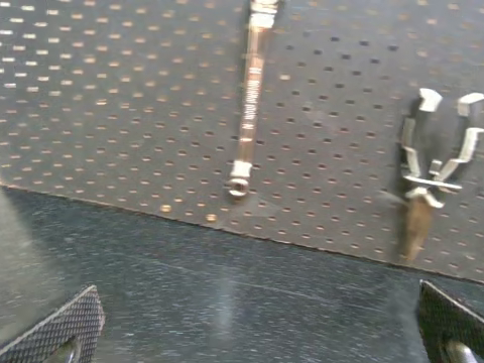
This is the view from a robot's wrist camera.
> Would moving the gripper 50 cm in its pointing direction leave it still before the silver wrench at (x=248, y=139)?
nope
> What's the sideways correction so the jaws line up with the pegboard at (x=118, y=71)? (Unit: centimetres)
left by 15 cm
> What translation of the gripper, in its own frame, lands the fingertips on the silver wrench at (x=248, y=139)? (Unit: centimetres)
left by 2 cm / down by 3 cm / forward by 24 cm
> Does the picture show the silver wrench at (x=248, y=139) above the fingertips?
yep
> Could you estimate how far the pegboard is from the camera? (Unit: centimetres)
33 cm
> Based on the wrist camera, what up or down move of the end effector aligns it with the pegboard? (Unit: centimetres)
up by 3 cm
